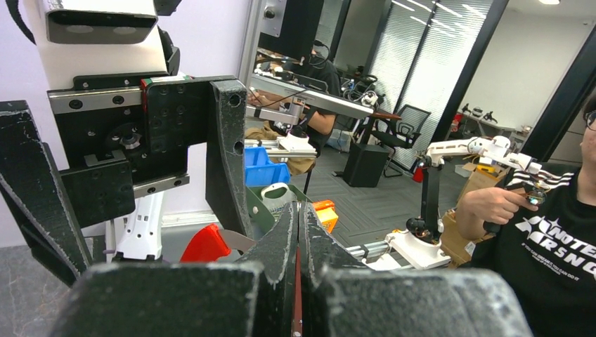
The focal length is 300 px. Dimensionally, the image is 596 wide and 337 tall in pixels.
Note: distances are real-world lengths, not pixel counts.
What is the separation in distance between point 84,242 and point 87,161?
52 mm

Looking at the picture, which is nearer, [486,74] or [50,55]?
[50,55]

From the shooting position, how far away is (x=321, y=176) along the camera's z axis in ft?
11.110

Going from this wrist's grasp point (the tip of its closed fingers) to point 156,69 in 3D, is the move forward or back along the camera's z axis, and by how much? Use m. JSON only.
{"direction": "forward", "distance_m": 0.032}

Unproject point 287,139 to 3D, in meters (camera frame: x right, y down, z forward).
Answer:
(-0.079, -0.151, 1.535)

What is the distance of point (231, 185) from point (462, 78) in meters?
4.196

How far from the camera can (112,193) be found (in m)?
0.196

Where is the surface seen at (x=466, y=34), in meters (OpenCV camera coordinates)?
(2.020, -1.665, 3.718)

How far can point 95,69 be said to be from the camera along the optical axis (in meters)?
0.162

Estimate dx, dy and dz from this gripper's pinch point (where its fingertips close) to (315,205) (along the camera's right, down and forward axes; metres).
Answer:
(0.038, 0.087, 0.735)

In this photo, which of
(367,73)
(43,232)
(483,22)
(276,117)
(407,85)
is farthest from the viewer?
(367,73)

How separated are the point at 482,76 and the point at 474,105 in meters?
0.388

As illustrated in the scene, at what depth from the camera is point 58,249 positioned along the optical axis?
148mm

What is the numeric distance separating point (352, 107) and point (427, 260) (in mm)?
501

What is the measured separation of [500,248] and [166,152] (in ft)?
3.346

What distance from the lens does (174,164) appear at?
0.754 feet

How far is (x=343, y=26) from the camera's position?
15.301 feet

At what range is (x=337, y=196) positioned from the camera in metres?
3.037

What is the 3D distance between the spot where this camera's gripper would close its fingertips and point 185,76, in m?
0.114

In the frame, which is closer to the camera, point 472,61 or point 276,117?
point 276,117

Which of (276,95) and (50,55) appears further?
(276,95)

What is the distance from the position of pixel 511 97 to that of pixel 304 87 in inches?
156.81

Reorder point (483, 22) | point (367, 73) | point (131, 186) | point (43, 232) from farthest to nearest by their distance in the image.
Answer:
1. point (367, 73)
2. point (483, 22)
3. point (131, 186)
4. point (43, 232)

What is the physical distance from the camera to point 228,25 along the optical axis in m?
0.698

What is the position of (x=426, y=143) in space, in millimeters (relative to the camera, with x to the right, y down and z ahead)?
(1659, -343, 4048)

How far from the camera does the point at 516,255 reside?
2.807 feet

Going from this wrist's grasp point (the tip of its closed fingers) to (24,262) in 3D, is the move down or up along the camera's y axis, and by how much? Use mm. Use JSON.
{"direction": "down", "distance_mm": 169}
